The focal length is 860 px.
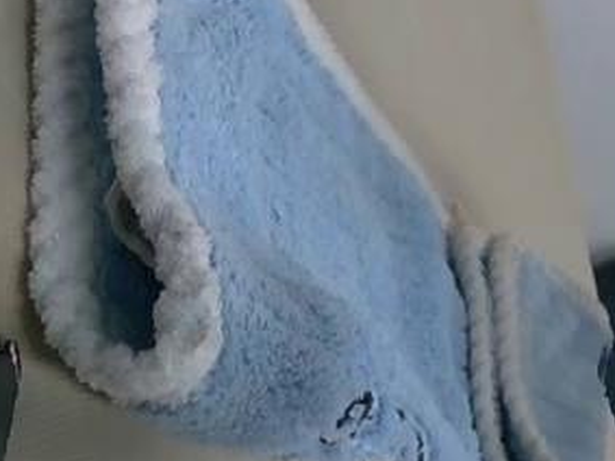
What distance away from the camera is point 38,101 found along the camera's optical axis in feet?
0.361

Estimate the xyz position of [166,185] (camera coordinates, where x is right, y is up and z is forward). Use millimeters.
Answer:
(-17, 5, 103)

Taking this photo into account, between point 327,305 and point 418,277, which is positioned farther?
point 418,277

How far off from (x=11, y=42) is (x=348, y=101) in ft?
0.332

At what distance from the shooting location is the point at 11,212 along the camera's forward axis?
0.339ft

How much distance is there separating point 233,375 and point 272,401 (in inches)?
0.50

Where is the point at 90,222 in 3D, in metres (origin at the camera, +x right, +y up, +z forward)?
(-0.027, 0.001, 0.106)

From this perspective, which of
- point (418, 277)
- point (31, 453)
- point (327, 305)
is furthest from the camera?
point (418, 277)

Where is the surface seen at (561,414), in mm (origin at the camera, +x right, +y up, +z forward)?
(79, -58, 272)

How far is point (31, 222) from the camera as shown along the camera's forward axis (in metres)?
0.105

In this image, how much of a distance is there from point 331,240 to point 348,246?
1.1cm

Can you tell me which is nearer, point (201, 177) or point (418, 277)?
point (201, 177)

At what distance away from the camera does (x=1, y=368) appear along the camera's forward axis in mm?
88

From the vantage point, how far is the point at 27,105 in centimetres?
11.1

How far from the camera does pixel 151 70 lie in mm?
109

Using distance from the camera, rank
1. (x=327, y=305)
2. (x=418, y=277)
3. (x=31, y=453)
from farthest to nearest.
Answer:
(x=418, y=277) > (x=327, y=305) > (x=31, y=453)

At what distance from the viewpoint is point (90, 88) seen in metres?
0.112

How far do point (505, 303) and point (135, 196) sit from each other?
17.8cm

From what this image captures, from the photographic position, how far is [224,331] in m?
0.107

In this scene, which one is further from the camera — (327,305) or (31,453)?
(327,305)

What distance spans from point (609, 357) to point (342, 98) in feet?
0.340

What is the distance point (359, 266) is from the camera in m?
0.181
